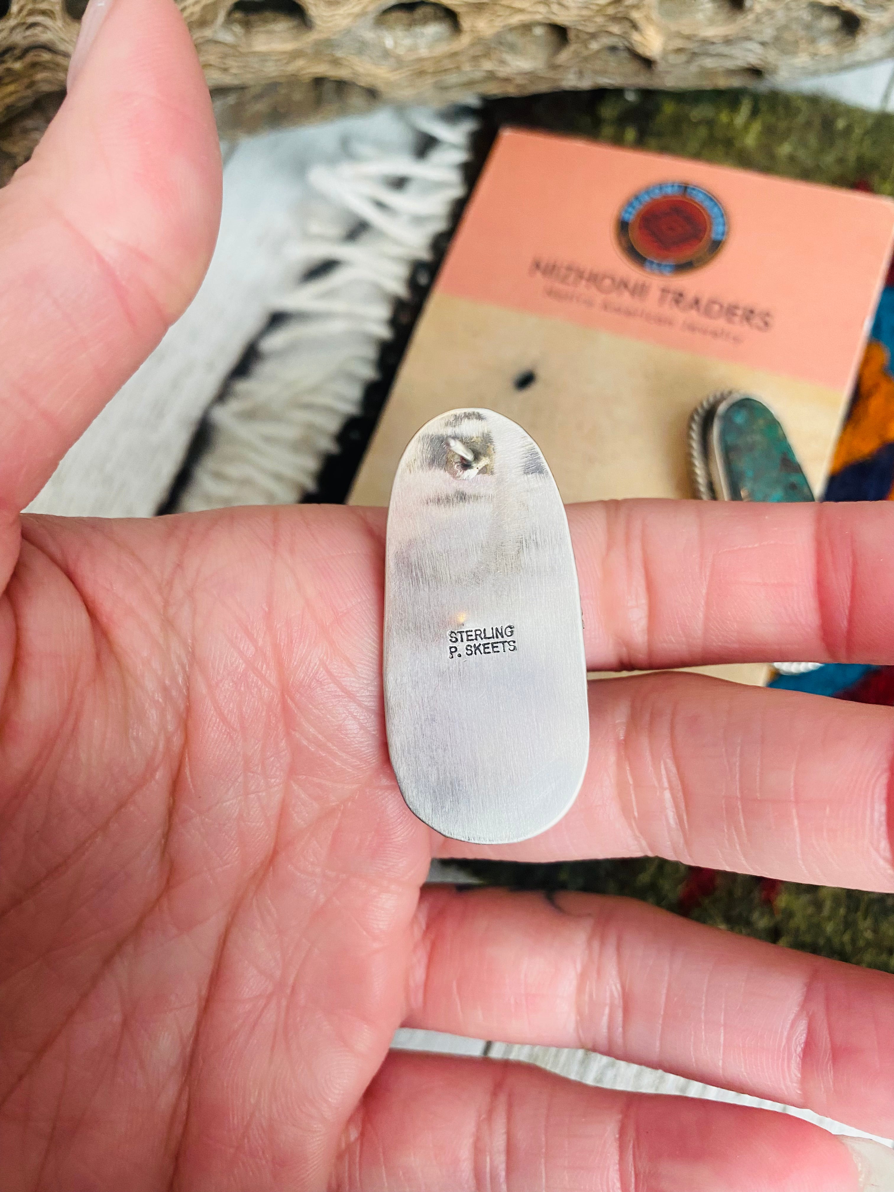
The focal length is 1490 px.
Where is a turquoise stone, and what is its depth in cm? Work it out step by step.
Position in the image: (757, 454)
Endpoints: (726, 405), (786, 500)
Apparent size = √((786 - 726)² + (500 - 405)²) = 112 px
True size ≈ 2.1 cm
Distance = focal length × true size / apparent size = 1490 × 2.1 / 112 = 27.9 cm
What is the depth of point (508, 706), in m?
0.225
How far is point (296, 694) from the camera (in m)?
0.229
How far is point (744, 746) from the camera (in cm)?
22.6
